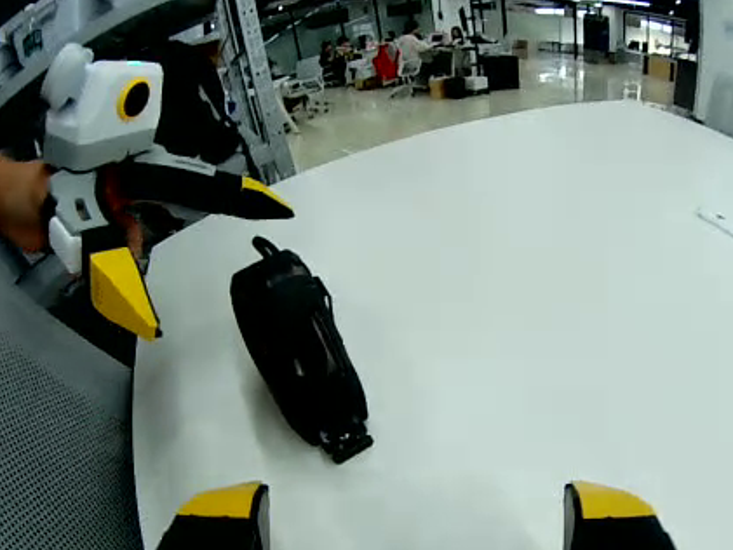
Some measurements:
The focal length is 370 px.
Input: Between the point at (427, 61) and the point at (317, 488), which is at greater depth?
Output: point at (427, 61)
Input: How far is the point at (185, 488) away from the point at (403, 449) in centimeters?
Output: 13.8
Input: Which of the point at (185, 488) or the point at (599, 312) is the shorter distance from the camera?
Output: point at (185, 488)
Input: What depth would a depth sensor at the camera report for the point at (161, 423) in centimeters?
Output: 22.3
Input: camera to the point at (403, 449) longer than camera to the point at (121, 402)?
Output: No.
